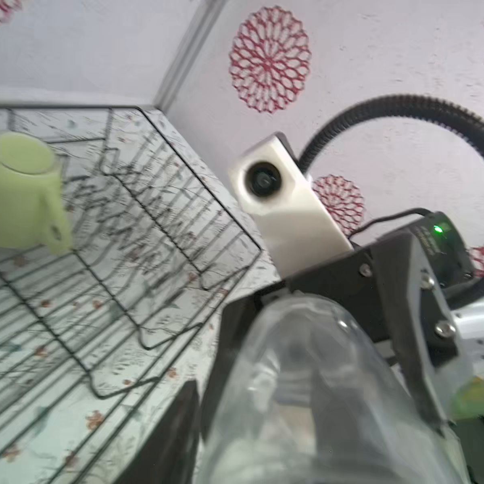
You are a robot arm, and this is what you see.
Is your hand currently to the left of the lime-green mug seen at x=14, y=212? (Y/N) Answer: N.
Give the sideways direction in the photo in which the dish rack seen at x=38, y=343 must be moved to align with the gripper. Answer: Right.
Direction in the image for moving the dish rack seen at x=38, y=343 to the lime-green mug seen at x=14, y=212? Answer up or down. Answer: Up.
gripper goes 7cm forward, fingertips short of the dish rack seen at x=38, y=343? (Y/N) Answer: Y.
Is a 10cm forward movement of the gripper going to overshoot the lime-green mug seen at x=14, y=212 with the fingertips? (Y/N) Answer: N.
